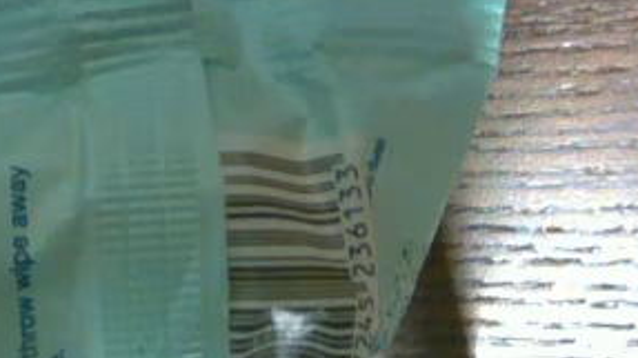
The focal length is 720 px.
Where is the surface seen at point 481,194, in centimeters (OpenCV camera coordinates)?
(1.9, 0.2, 9.1)

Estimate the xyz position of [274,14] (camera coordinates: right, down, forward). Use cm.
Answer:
(-0.5, -1.7, 7.5)

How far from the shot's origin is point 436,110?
0.258 ft

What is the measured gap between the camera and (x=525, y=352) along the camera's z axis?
0.101 meters

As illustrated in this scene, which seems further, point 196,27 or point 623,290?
point 623,290

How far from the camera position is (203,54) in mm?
69

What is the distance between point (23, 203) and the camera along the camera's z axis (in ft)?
0.188

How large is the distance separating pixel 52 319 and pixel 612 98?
0.064 metres

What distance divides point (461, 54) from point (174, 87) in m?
0.032

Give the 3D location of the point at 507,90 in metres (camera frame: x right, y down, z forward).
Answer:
(0.021, -0.010, 0.085)

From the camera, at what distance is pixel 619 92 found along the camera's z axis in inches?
3.38

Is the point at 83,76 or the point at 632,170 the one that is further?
the point at 632,170

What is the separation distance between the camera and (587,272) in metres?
0.096

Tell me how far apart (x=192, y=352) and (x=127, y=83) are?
0.025 m

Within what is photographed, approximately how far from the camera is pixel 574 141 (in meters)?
0.088

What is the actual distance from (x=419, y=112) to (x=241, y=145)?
0.065ft

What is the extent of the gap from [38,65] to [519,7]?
0.051 metres

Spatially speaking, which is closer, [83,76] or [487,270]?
[83,76]

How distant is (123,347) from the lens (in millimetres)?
61

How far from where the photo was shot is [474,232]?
93mm

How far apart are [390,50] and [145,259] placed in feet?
0.111
